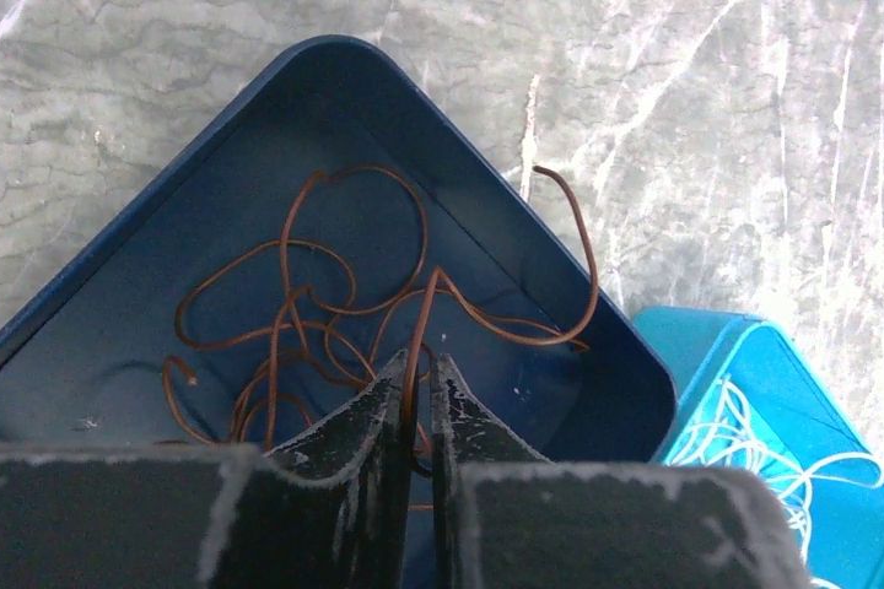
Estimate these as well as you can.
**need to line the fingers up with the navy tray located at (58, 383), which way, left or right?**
left

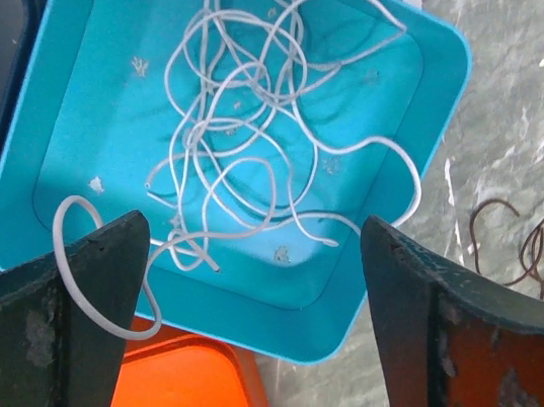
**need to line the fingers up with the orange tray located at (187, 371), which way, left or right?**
left

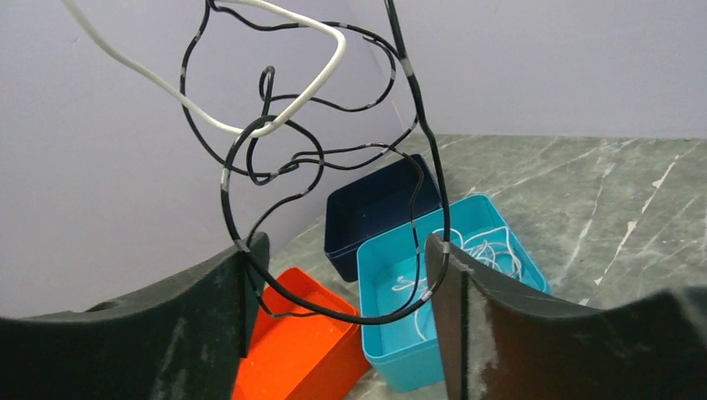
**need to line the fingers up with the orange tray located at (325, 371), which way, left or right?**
left

